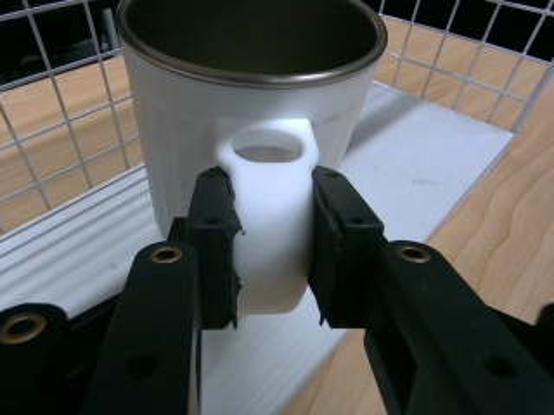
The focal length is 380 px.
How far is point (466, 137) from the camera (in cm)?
25.3
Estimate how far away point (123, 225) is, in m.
0.193
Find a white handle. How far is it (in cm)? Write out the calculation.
Pixel: (265, 149)
Edge pixels: (267, 120), (267, 312)
Size in pixels = 312 - 120 = 192 px
Physical size ≈ 5.2 cm
Depth = focal length × physical size / size in pixels = 380 × 5.2 / 192 = 10.3 cm
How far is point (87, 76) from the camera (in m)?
0.350
